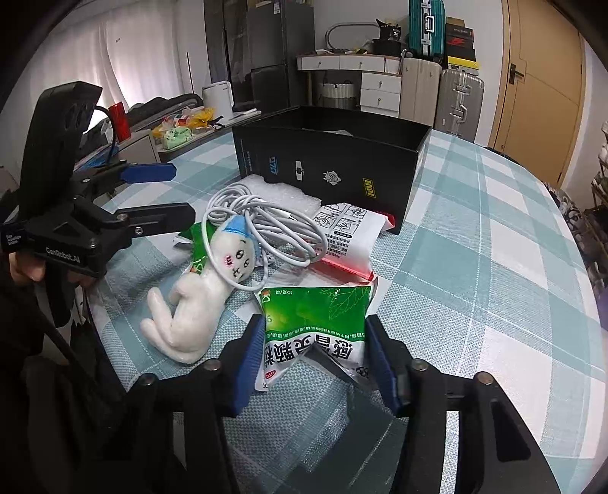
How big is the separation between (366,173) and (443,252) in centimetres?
8.9

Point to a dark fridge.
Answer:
(281, 57)

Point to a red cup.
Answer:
[120, 121]

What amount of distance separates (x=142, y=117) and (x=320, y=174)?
1977 millimetres

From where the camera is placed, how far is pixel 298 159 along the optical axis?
0.606 feet

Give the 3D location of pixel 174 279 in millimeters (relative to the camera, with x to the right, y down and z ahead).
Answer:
(-109, 13, 157)

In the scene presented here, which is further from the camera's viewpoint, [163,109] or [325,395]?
[163,109]

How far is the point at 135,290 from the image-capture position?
14.9cm

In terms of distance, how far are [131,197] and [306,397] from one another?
1.185 feet

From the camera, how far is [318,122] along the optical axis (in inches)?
10.36

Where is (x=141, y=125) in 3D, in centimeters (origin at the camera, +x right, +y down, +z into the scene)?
(-129.7, -102.9, 114.3)

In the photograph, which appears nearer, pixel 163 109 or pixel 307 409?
pixel 307 409

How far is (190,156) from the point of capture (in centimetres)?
34.6

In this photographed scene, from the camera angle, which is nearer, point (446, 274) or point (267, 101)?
point (446, 274)

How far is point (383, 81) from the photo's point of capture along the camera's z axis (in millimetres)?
1400

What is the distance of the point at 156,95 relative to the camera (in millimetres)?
2090

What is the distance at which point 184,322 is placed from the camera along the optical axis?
0.335ft

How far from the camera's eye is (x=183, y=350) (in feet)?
0.336

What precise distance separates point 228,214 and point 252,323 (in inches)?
3.24
